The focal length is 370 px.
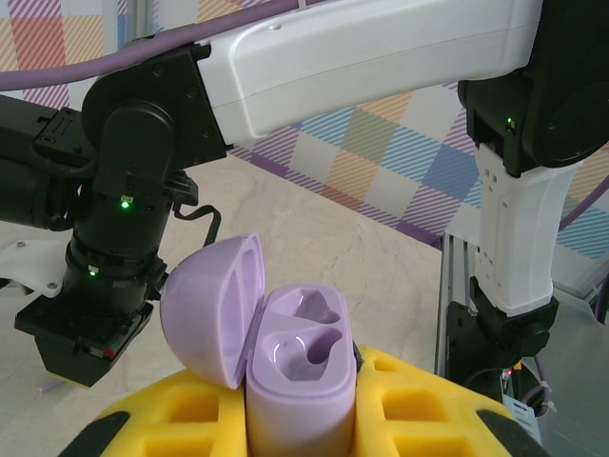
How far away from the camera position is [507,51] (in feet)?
0.67

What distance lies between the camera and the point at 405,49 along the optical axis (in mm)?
198

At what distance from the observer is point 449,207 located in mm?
735

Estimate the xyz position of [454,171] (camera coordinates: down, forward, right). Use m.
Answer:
(-0.109, 0.701, 0.292)

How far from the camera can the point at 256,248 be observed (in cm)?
9.5

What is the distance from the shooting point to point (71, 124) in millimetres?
221

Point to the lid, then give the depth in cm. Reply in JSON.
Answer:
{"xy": [211, 305], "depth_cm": 6.7}

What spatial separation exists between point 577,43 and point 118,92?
23.5 cm

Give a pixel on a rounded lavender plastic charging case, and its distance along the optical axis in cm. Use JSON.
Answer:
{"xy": [301, 380], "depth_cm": 6.9}

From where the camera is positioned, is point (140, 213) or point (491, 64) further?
point (140, 213)

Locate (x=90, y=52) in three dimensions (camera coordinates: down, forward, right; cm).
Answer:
(-33.1, 69.2, -39.0)

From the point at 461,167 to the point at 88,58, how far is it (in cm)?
72.5

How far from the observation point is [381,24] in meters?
0.19

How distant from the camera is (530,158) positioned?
0.26 meters

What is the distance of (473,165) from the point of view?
0.68 meters

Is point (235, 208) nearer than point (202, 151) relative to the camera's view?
No

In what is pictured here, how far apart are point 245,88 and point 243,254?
135 mm

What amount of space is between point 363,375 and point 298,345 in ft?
0.05

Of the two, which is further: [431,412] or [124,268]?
[124,268]
